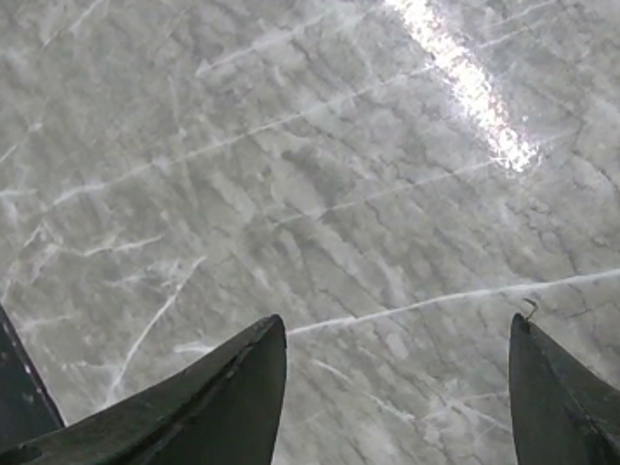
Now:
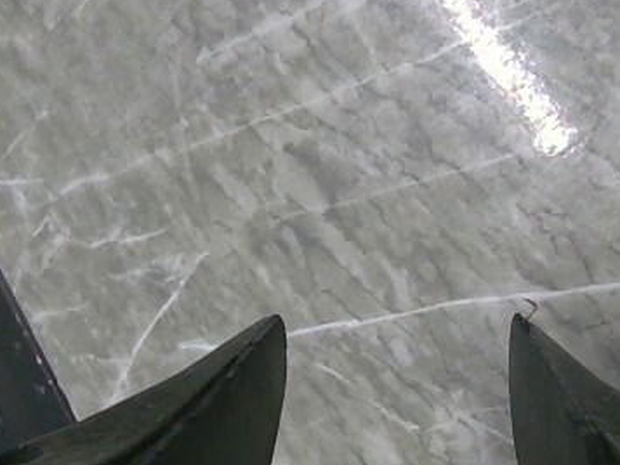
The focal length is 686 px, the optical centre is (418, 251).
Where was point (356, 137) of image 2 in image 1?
[353, 144]
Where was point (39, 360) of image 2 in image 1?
[27, 369]
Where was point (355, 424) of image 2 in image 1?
[351, 417]
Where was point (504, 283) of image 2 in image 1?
[495, 277]
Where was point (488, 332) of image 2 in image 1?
[480, 323]
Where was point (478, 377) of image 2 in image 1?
[471, 366]
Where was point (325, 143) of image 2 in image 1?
[323, 149]
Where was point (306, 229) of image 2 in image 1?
[304, 232]
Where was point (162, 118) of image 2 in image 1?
[160, 129]
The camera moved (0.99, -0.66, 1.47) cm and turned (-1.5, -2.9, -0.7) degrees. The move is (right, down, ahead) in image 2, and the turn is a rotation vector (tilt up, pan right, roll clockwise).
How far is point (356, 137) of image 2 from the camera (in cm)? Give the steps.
Match in image 1: (353, 144)
Lens distortion: small
Without the rotation = (353, 144) rotated by (1.5, 2.9, 0.7) degrees = (389, 125)
Shift in x = 389 - 356 = 33 px
Pixels from centre = 389 - 418 = -29 px
Depth = (focal length * move right - pixels from centre * move ahead) / shift = (686 * 0.99 - (-29) * 1.47) / 33 = (679.14 - (-42.63)) / 33 = 721.77 / 33 = 21.9 cm
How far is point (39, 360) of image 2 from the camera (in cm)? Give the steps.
Match in image 1: (27, 369)
Lens distortion: small
Without the rotation = (27, 369) rotated by (1.5, 2.9, 0.7) degrees = (72, 343)
Shift in x = 72 - 39 = 33 px
Pixels from centre = 72 - 418 = -346 px
Depth = (focal length * move right - pixels from centre * move ahead) / shift = (686 * 0.99 - (-346) * 1.47) / 33 = (679.14 - (-508.62)) / 33 = 1187.76 / 33 = 36.0 cm
